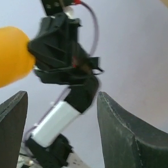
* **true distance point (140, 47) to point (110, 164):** 80.8 cm
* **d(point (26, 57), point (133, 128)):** 24.0 cm
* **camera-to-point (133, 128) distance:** 8.8 cm
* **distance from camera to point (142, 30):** 84.8 cm
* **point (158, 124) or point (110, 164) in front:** point (110, 164)
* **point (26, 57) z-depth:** 30.0 cm
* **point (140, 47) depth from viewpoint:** 86.8 cm
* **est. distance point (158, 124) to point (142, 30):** 39.9 cm
